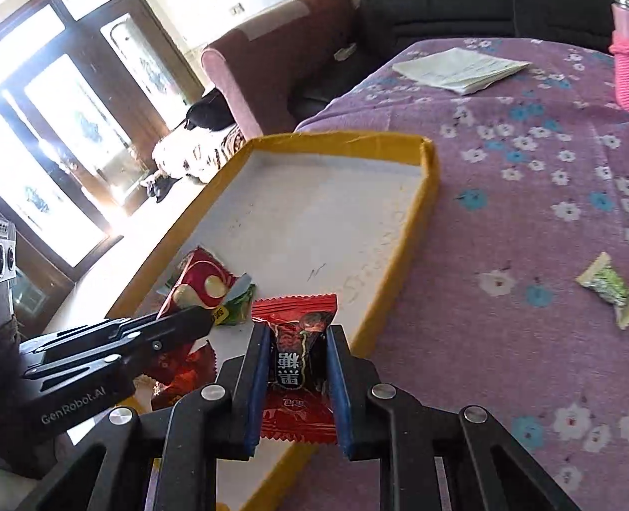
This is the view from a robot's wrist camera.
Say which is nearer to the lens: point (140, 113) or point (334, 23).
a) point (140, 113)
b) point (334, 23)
b) point (334, 23)
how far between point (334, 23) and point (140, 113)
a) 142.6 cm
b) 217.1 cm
b) 217.1 cm
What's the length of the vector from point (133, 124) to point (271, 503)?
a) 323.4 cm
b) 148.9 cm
a) 323.4 cm
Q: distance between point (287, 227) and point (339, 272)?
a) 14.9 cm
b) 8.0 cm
b) 8.0 cm
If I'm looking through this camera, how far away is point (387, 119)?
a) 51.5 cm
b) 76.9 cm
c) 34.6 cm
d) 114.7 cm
c) 34.6 cm
